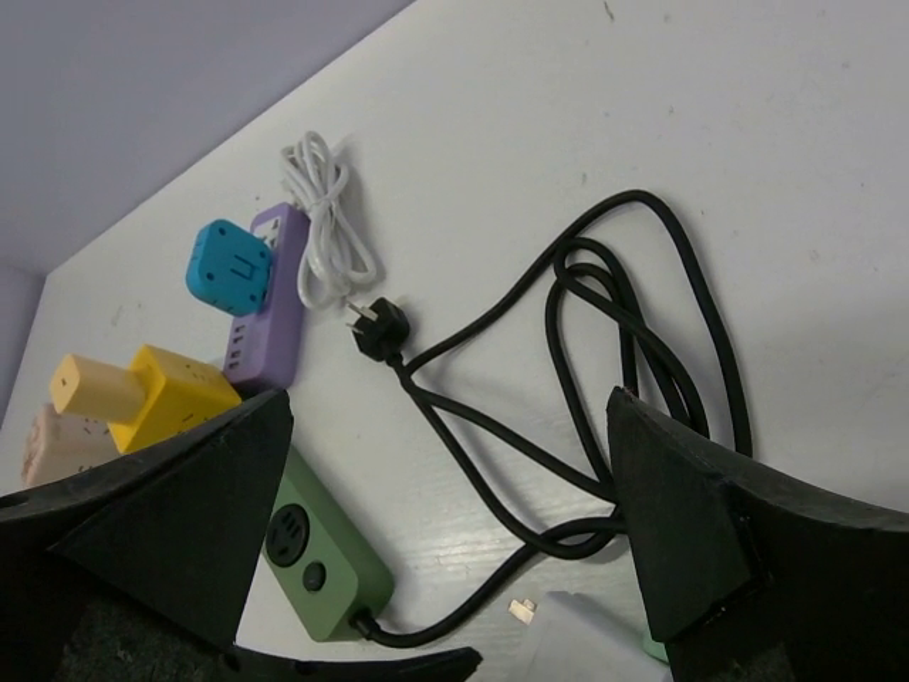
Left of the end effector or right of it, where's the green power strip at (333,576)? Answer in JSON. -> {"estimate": "left"}
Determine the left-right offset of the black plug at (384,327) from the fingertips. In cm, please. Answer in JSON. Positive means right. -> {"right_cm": -4.9}
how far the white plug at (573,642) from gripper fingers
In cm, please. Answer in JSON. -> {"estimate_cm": 13.7}
